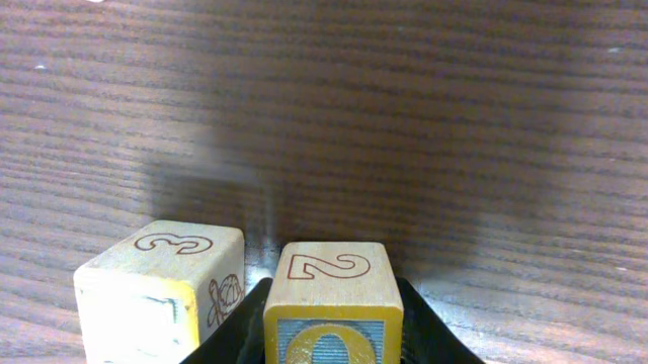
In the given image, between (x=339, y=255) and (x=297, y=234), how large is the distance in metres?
0.015

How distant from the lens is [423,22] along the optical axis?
0.079 metres

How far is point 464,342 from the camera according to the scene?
0.101m

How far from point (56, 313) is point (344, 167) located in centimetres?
11.8

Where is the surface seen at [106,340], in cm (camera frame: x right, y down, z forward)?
(-5.2, 3.8, 7.8)

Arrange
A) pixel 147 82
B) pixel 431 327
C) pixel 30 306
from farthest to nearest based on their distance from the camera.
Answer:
pixel 30 306
pixel 147 82
pixel 431 327

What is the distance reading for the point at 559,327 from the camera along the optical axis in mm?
96

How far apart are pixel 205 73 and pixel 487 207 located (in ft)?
0.277

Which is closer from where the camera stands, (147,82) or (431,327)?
(431,327)

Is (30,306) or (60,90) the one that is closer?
(60,90)

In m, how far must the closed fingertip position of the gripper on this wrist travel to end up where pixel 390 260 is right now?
0.022

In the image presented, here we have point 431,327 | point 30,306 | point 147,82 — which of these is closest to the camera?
point 431,327

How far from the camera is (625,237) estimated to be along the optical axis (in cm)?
8.7

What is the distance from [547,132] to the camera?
0.270 ft

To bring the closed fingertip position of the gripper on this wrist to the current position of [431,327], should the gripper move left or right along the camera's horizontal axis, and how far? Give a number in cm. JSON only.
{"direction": "right", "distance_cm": 2.3}

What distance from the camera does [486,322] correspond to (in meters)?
0.098

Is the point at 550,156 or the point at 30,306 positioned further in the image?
the point at 30,306

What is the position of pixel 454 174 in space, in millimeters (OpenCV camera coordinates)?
(34, -2, 88)

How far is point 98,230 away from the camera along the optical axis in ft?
0.346

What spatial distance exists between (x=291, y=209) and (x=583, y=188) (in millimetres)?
78

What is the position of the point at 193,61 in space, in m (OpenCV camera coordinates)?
(-0.035, -0.032, 0.087)

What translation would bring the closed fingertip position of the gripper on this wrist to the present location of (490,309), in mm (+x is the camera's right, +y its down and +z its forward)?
(50, 4, 2)

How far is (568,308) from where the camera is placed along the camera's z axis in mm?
94

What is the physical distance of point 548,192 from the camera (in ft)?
0.283

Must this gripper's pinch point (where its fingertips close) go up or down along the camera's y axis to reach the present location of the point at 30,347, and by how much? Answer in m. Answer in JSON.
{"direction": "down", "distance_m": 0.028}

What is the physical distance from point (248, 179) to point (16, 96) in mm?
73

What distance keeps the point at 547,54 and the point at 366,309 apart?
73 mm
